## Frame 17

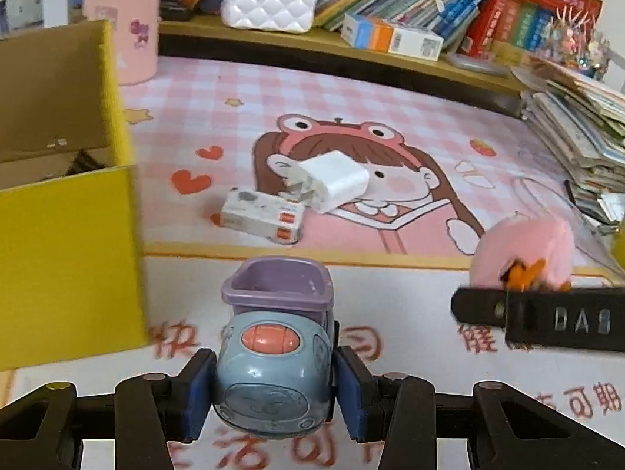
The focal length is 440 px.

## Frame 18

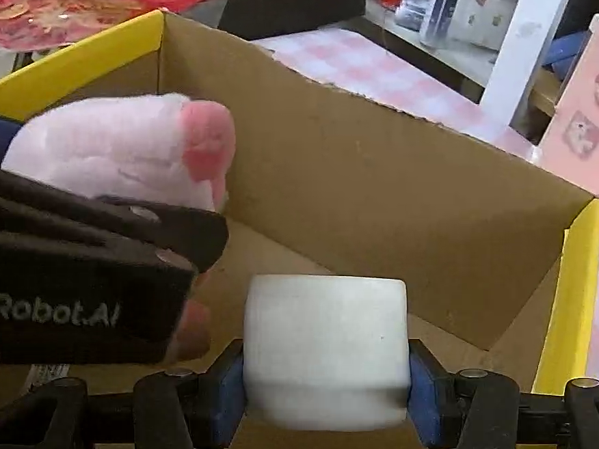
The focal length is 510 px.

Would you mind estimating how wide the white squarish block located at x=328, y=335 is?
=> 1.6 inches
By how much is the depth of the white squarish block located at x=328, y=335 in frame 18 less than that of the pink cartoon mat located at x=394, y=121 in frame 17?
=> 14.6 inches
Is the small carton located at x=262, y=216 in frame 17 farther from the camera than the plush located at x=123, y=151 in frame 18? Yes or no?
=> yes
